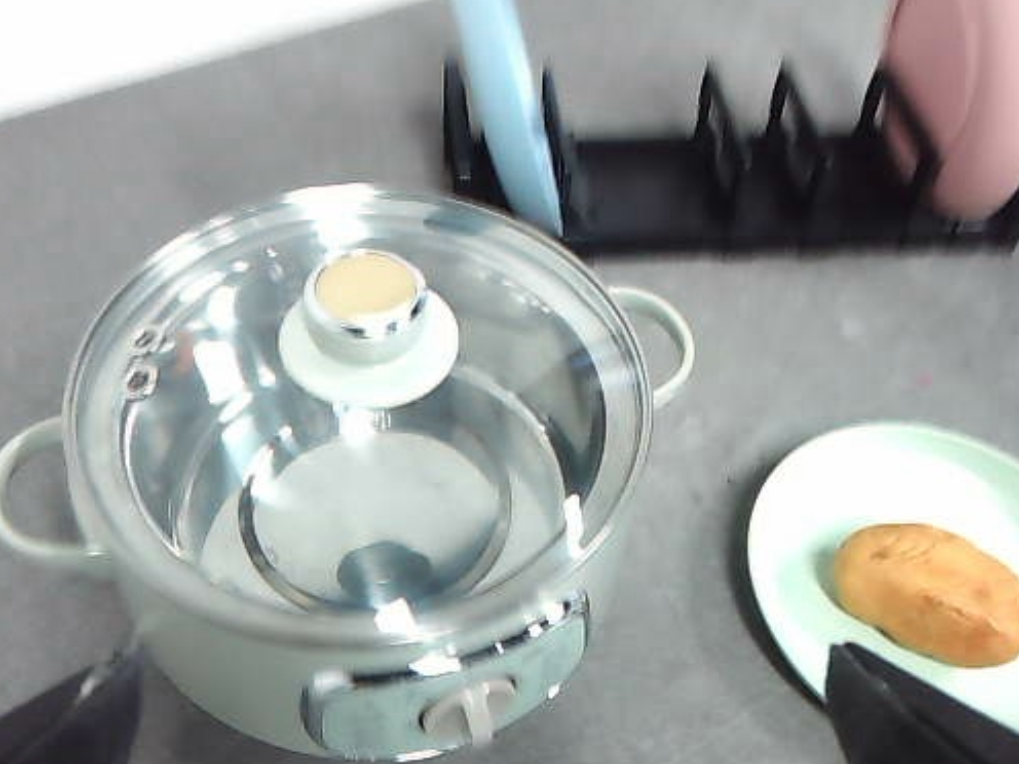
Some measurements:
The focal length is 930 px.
Query: I'm about to grab the knob at 461,717. How wide is it in cm? Tell me briefly.
Result: The breadth of the knob at 461,717 is about 3.5 centimetres.
Query: How far back from the lens is the potato in cm? Tell me briefly.
Result: The camera sees the potato at a depth of 45.0 centimetres.
Query: How far do you reckon the potato at 950,602 is from the black rack at 789,187 in cm? Tell me briefly.
Result: Straight-line distance, the potato at 950,602 to the black rack at 789,187: 35.0 centimetres.
Query: Say the depth of the black rack. I need it in cm. Tell me briefly.
Result: Measured from the camera, the black rack is 68.0 centimetres away.
